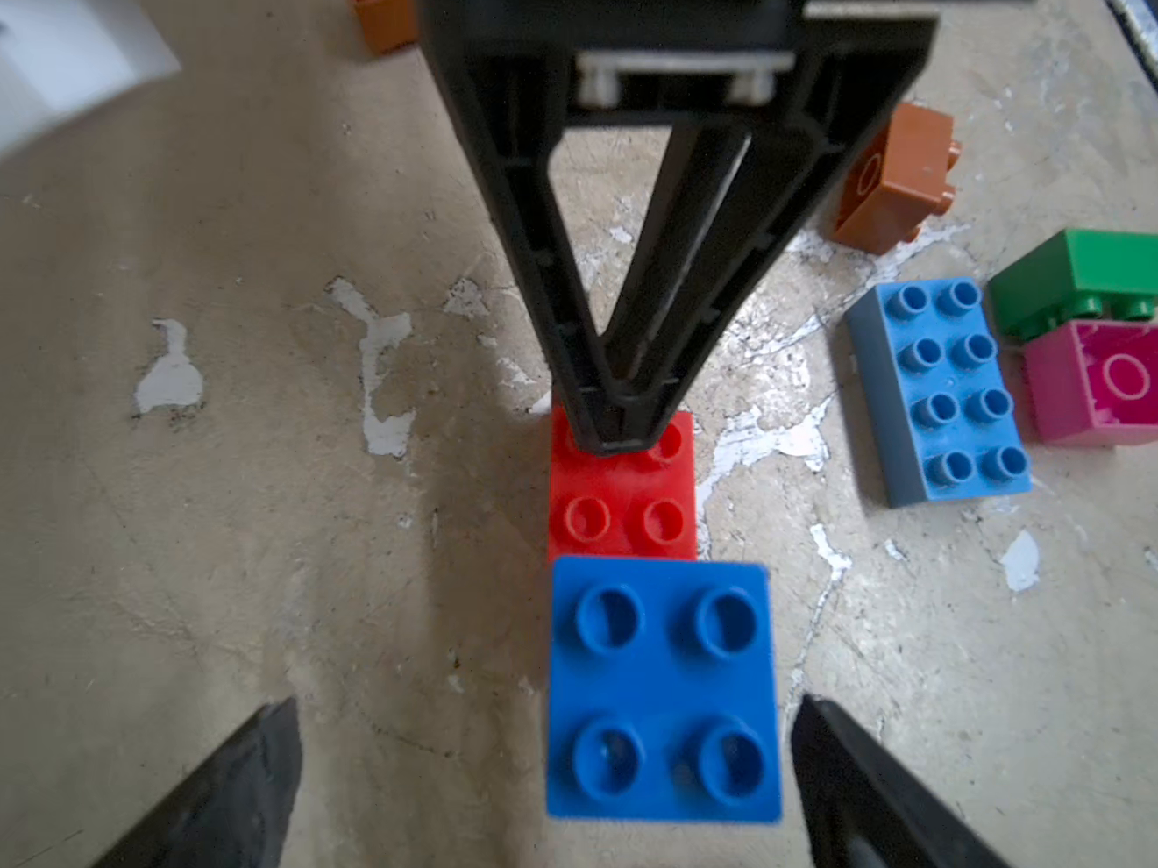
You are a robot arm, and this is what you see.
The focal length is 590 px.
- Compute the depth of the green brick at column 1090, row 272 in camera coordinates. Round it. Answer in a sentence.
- The camera sees the green brick at column 1090, row 272 at a depth of 17 centimeters.
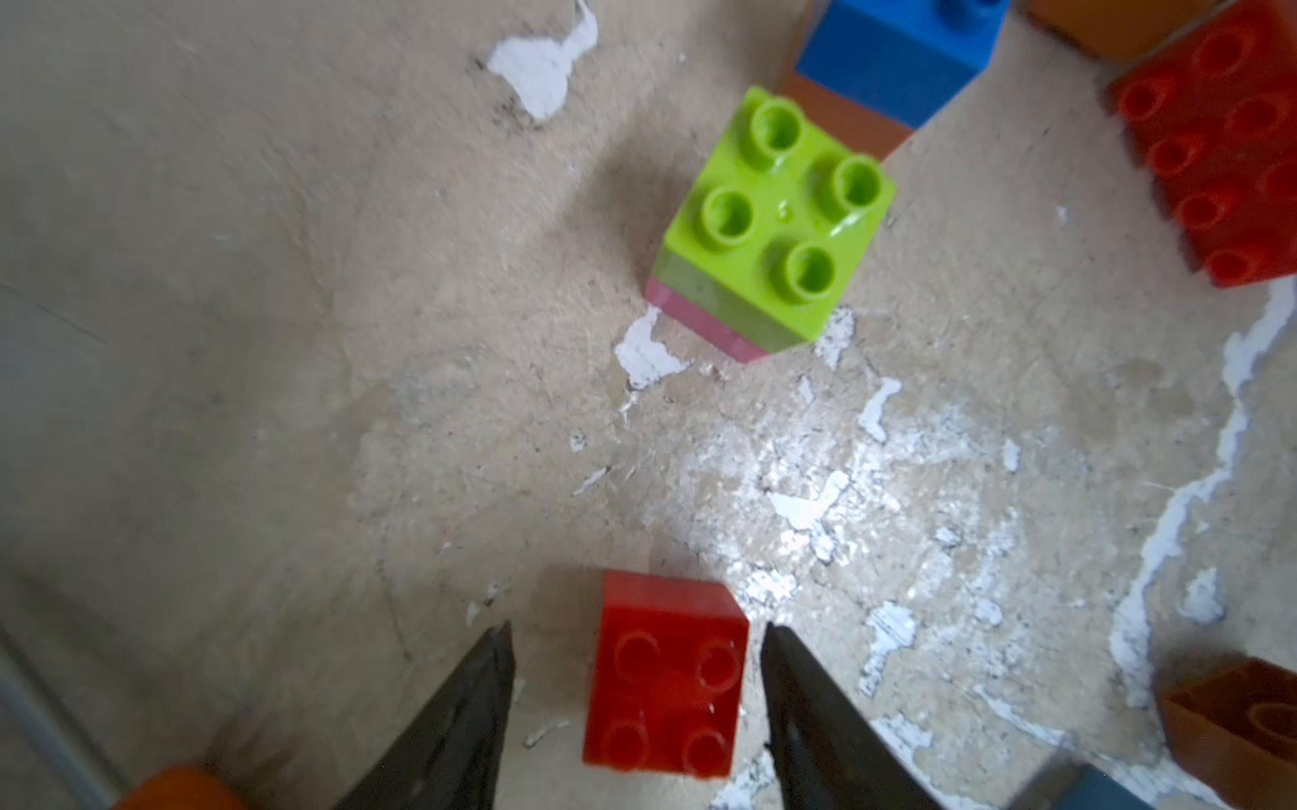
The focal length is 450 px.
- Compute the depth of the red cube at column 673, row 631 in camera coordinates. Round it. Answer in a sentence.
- The camera sees the red cube at column 673, row 631 at a depth of 10 centimeters.
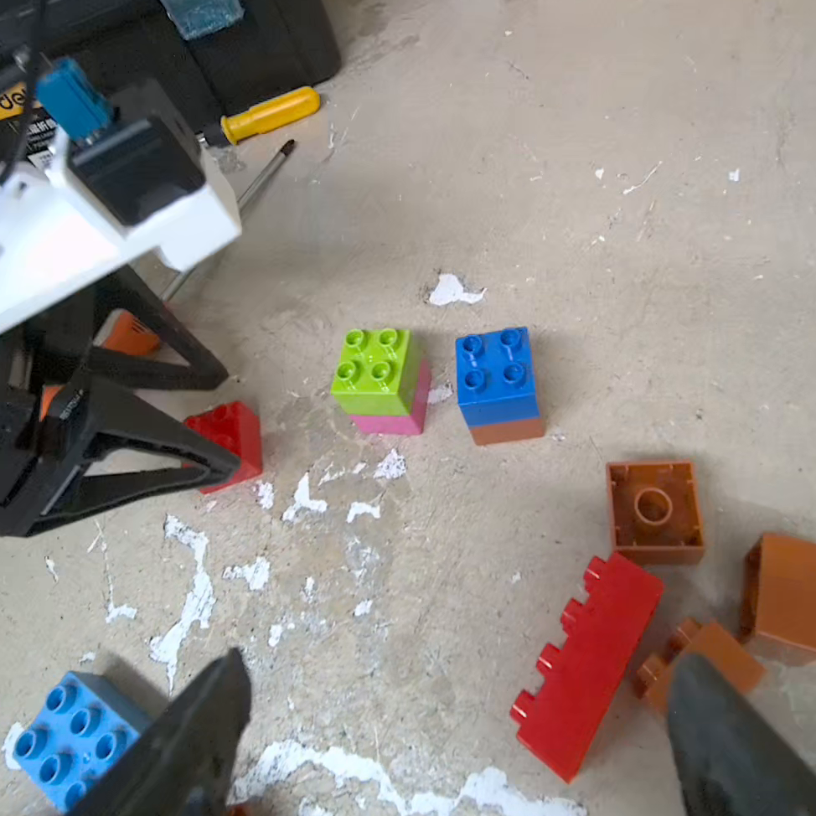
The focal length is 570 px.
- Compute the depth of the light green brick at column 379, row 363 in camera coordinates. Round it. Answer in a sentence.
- The camera sees the light green brick at column 379, row 363 at a depth of 24 centimeters.
